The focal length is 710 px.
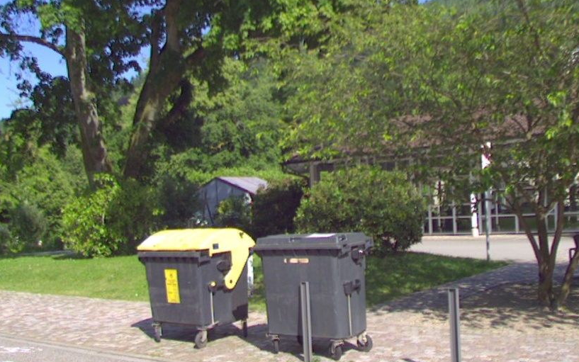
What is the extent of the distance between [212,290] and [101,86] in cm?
1527

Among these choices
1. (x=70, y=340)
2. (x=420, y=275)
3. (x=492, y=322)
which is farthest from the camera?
(x=420, y=275)

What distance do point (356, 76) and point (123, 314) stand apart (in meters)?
5.73

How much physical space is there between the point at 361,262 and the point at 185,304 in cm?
239

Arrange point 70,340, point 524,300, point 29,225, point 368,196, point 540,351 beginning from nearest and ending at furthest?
point 540,351, point 70,340, point 524,300, point 368,196, point 29,225

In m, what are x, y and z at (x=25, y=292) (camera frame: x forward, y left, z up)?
(16.27, 6.22, -2.54)

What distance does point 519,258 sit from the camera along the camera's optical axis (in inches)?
668

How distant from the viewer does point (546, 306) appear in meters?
9.85

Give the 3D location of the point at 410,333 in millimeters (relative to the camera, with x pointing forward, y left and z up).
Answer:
(8741, -1504, -1844)

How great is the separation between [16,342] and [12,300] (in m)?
5.38

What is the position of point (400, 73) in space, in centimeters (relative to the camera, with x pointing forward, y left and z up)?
(897, -137, 130)

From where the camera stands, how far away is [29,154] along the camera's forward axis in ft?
79.3

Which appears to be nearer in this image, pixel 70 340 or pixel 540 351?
pixel 540 351

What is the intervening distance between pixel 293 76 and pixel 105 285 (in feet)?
28.6

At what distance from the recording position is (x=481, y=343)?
8.07 metres

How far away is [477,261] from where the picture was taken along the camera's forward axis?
16.1m

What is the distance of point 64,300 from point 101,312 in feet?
8.23

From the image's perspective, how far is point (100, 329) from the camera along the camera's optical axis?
10688 mm

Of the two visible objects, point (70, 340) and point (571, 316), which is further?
point (70, 340)

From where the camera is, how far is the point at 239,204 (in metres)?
36.6

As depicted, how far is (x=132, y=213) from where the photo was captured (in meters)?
20.5

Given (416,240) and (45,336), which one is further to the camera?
(416,240)

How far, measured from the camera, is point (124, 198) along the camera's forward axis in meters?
20.1
